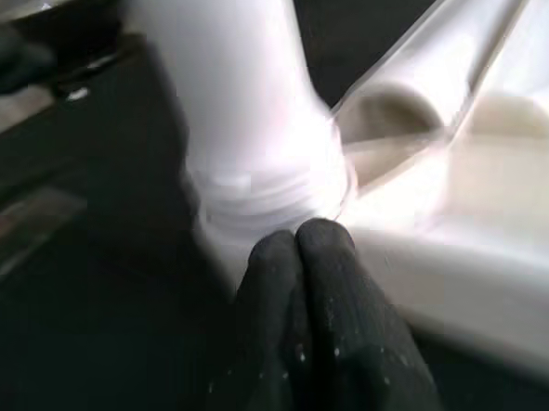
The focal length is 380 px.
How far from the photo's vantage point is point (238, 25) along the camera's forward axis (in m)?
0.081

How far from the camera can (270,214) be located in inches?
3.97

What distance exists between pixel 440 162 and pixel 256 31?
0.264 ft

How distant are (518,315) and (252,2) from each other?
0.096 metres

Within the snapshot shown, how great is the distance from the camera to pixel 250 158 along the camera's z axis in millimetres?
96

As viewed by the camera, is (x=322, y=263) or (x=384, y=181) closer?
(x=322, y=263)

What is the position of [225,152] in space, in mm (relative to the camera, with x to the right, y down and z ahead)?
(-13, -14, 96)

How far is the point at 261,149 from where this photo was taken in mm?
96

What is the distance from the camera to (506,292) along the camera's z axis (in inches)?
3.57

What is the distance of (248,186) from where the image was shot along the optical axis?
97 mm

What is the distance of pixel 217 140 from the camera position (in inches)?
3.75

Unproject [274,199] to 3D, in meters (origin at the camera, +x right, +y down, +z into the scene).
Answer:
(0.000, -0.002, 0.099)

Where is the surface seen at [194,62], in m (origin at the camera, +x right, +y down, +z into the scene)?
(-0.018, -0.033, 0.085)

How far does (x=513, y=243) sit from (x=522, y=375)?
1.36 inches

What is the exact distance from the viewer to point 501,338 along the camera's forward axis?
99 mm

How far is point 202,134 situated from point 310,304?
0.172 feet

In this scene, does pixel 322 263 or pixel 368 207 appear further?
pixel 368 207

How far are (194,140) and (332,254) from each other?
0.163 ft

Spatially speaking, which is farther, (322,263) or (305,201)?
(305,201)

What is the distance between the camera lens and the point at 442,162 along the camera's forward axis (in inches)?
5.10

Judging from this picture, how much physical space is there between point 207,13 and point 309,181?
0.048m
